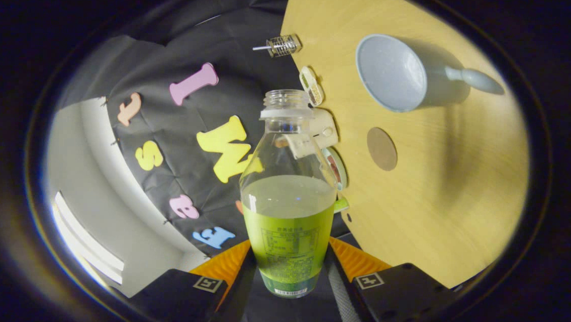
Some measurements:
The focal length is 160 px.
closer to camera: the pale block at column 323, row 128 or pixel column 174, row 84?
the pale block at column 323, row 128
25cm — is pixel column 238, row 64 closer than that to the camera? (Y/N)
N
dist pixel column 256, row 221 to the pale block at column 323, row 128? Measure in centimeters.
46.3cm
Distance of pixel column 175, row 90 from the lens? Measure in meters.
0.632m
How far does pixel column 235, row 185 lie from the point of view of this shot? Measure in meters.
0.882m
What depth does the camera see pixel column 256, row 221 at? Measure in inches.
3.3in
